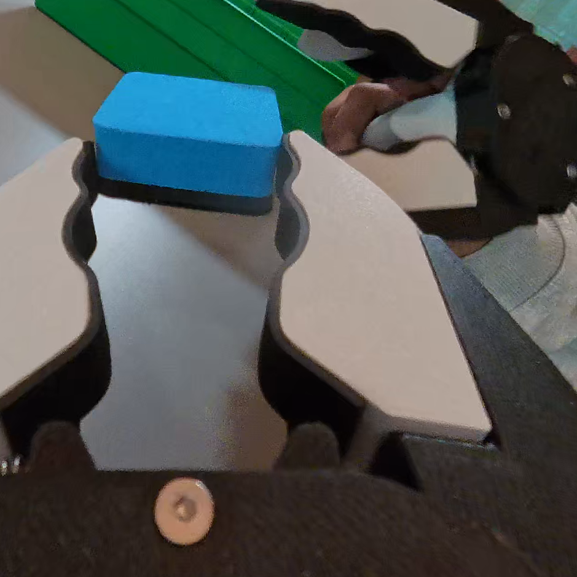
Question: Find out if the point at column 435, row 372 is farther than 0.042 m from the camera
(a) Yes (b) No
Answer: a

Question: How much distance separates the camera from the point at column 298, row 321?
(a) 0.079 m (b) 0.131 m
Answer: a

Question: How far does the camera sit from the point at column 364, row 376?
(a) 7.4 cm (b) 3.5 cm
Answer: a

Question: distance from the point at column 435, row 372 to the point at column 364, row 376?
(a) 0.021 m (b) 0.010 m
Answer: b

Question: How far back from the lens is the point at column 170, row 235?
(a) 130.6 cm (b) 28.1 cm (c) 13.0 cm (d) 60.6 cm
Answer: b

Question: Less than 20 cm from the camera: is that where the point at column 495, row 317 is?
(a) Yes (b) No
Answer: a

